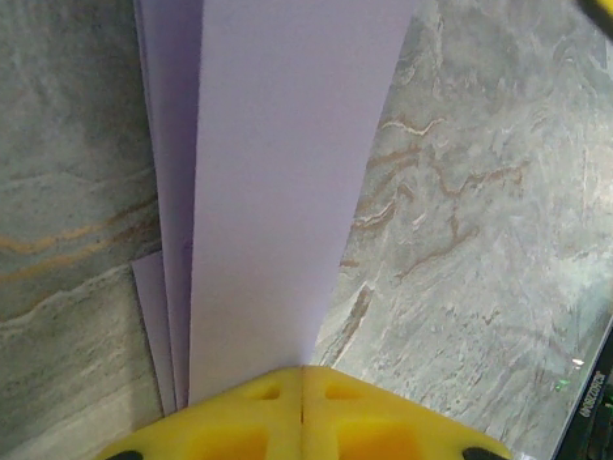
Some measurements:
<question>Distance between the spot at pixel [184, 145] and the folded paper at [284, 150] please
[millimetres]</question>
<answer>That's roughly 19 mm.</answer>
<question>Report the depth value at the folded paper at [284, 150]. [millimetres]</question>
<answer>It's roughly 83 mm from the lens.</answer>
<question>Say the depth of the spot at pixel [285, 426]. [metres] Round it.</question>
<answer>Its depth is about 0.07 m.</answer>
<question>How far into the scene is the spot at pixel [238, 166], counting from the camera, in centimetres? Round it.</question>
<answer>The depth is 8 cm.</answer>
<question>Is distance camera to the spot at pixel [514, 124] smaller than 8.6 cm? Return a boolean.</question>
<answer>false</answer>
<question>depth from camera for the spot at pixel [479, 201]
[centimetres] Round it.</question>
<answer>The camera is 16 cm from the spot at pixel [479, 201].</answer>
